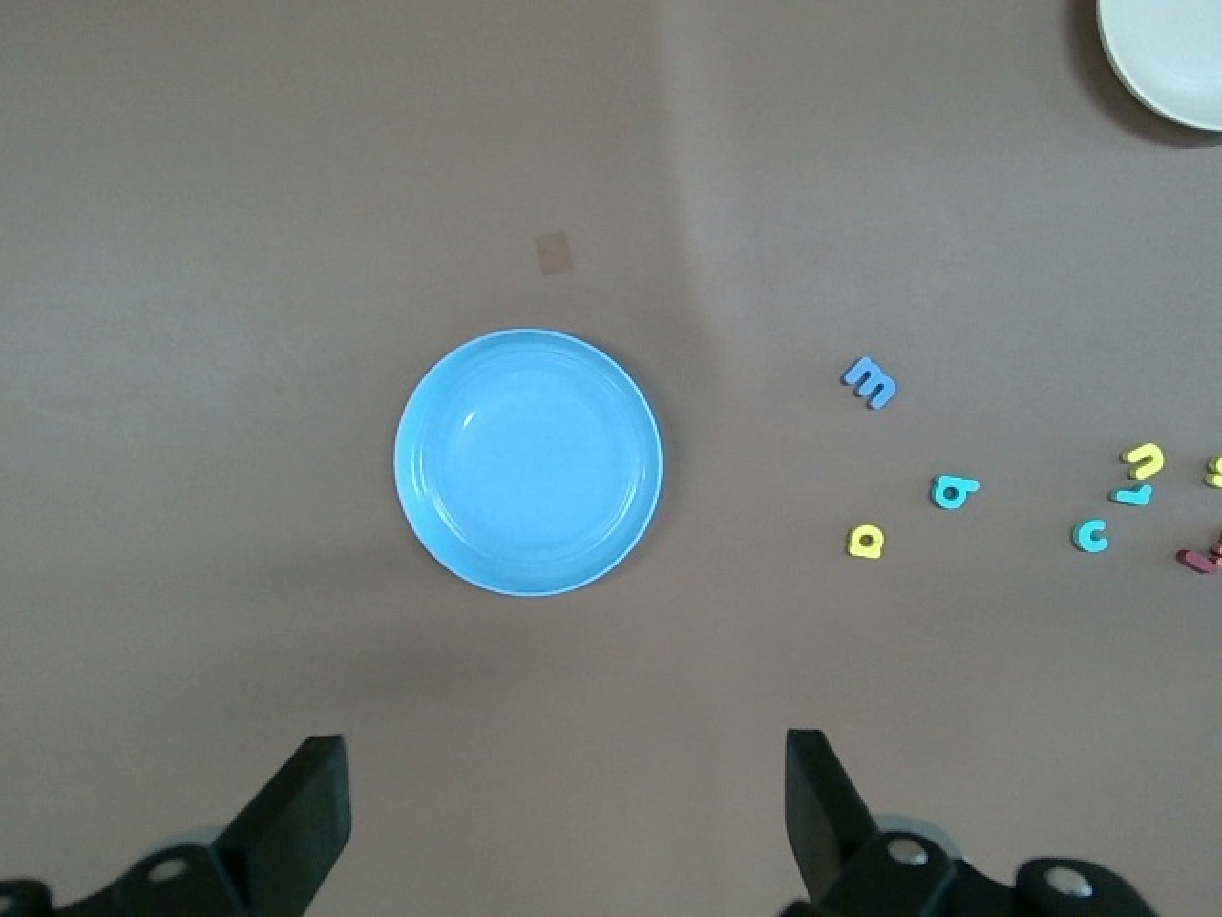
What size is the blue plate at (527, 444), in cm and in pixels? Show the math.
Actual span ≈ 19.8 cm
Edge pixels: (527, 329), (527, 595)
Apparent span = 595 − 329 = 266 px
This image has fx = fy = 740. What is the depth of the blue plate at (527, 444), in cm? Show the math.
Depth = focal length × actual span / apparent span = 740 × 19.8 / 266 = 55.1 cm
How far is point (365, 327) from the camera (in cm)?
56.2
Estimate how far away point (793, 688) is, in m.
0.584
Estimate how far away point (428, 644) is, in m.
0.586
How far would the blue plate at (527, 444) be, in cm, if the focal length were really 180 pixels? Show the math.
Depth = focal length × actual span / apparent span = 180 × 19.8 / 266 = 13.4 cm
